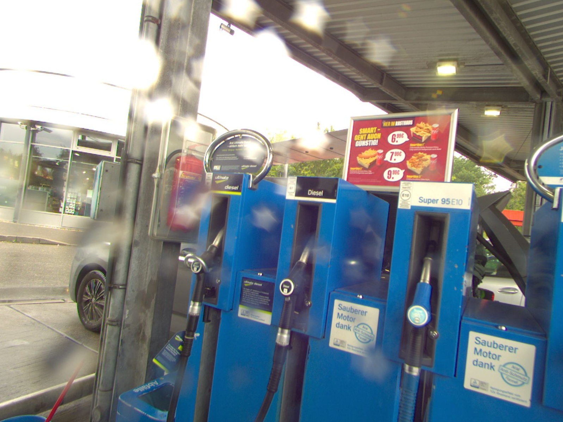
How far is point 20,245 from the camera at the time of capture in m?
9.02

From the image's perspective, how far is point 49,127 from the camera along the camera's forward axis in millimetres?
13586

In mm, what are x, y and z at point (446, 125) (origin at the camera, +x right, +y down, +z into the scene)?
(553, -275, 1155)

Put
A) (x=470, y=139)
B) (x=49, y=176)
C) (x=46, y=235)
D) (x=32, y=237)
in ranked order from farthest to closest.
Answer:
1. (x=49, y=176)
2. (x=46, y=235)
3. (x=32, y=237)
4. (x=470, y=139)

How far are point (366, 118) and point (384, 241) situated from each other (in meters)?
0.63

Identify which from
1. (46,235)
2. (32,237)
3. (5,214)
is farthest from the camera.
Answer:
(5,214)

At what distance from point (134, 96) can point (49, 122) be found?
1328 cm

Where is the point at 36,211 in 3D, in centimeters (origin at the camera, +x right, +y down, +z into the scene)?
(-914, 2, 1315)

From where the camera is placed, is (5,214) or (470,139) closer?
(470,139)

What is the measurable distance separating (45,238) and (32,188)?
17.0ft

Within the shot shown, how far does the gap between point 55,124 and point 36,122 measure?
84 centimetres

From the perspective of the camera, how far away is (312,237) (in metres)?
1.86

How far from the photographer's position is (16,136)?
54.2 feet

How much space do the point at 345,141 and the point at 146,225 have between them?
4.11 ft

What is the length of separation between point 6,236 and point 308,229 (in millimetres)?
10523

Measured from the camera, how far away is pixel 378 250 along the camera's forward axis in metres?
1.56

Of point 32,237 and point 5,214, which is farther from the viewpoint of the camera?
point 5,214

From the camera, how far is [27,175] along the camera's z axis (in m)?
13.2

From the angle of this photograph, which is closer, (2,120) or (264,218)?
(264,218)

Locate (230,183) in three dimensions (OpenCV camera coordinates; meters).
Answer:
(-0.20, -0.10, 1.37)

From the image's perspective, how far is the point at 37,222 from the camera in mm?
13134

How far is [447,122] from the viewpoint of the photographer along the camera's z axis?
113cm

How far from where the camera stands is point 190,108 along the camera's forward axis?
198 centimetres
